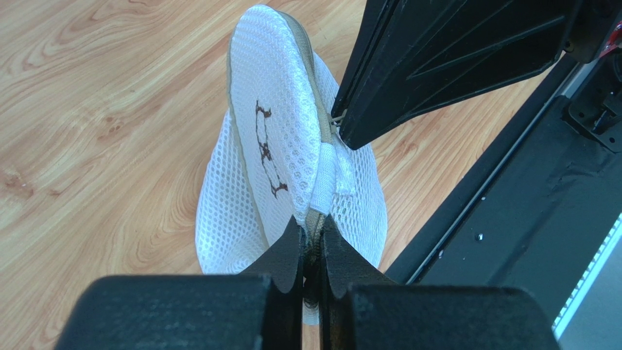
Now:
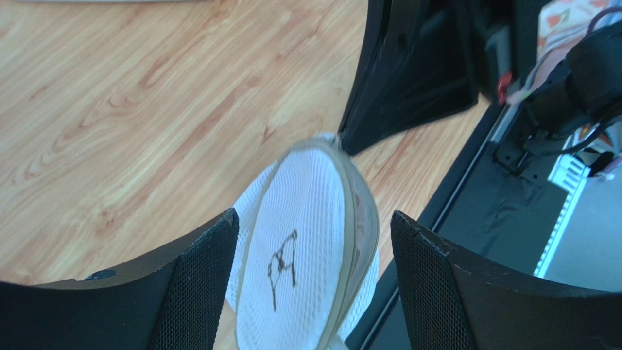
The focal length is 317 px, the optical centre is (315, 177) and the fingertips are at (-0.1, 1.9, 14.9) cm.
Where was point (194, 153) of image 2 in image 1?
[218, 66]
